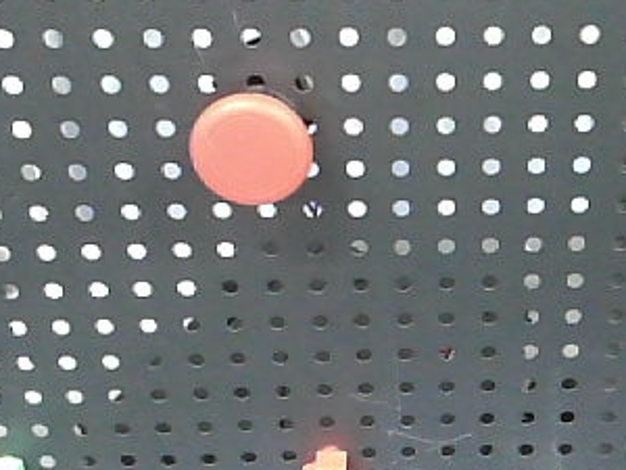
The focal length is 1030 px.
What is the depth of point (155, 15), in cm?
33.0
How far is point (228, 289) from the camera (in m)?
0.375
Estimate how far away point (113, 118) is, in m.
0.345
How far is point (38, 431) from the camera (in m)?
0.405
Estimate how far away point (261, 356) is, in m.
0.389
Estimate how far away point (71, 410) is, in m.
0.400
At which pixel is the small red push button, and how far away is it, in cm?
(249, 149), 32.6 cm
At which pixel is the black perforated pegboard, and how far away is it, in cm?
(551, 214), 36.6 cm
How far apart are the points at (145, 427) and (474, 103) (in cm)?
18.5
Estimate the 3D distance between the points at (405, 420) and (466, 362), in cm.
3.6
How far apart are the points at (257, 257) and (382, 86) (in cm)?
7.9
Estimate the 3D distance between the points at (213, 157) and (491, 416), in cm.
15.5
